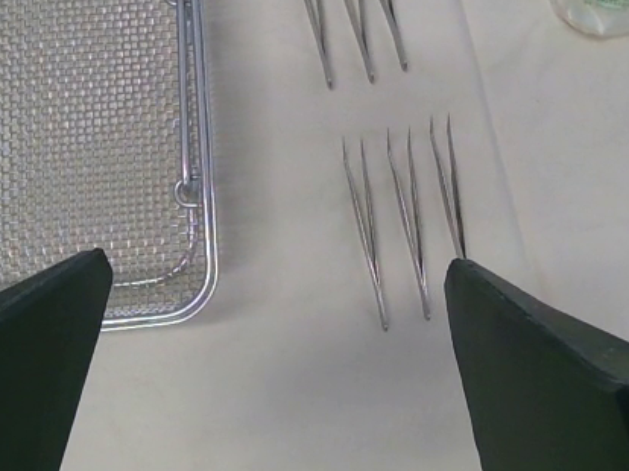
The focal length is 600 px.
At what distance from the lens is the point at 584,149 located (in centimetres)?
38.5

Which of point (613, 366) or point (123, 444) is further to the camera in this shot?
point (123, 444)

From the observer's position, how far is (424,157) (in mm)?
376

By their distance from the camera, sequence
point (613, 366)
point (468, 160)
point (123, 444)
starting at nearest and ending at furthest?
1. point (613, 366)
2. point (123, 444)
3. point (468, 160)

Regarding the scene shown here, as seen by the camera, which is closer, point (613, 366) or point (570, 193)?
point (613, 366)

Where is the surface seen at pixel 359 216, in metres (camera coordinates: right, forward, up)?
(0.027, 0.367, 0.012)

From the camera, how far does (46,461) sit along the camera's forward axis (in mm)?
117

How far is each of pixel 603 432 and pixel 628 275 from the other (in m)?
0.343

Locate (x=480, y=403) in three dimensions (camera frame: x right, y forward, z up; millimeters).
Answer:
(34, 126, -35)

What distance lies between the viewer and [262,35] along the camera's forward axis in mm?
375

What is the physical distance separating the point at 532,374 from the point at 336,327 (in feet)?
0.876

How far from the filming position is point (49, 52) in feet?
1.194

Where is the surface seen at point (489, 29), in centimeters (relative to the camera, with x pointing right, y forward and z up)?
(11.6, 38.7, 13.6)

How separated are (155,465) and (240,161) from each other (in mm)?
185

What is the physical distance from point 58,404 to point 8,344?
0.027 m

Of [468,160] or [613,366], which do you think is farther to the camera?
[468,160]

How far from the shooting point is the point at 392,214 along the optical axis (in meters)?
0.371

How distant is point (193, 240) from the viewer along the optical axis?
1.181 feet

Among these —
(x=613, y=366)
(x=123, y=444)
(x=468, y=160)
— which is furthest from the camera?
(x=468, y=160)

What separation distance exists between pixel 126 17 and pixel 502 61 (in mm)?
245

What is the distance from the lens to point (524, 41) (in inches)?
15.29

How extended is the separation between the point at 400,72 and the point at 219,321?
19.4 cm

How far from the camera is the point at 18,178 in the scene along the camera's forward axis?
355mm
